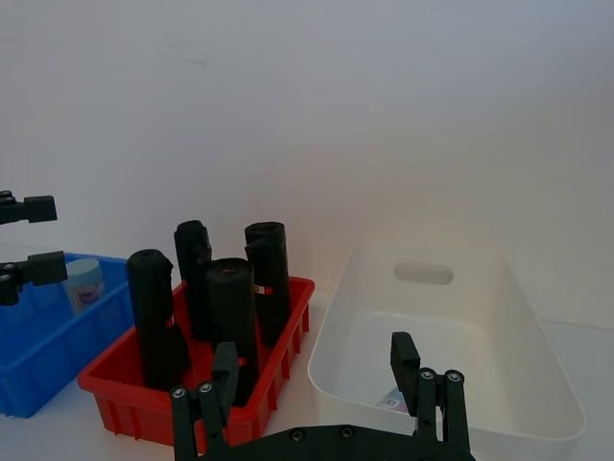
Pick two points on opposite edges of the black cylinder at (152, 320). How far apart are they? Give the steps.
Physical size ≈ 3.7 cm
Opposite edges: (134, 323), (172, 317)
Size in pixels = √((172 − 134)² + (323 − 317)²) = 38 px
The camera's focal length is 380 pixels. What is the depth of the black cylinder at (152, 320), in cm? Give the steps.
Distance = focal length × physical size / size in pixels = 380 × 3.7 / 38 = 37.0 cm
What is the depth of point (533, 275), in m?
0.52
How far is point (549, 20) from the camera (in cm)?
41.2
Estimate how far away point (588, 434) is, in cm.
37.5
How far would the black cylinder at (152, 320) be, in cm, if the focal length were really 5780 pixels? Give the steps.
Distance = focal length × physical size / size in pixels = 5780 × 3.7 / 38 = 562.8 cm
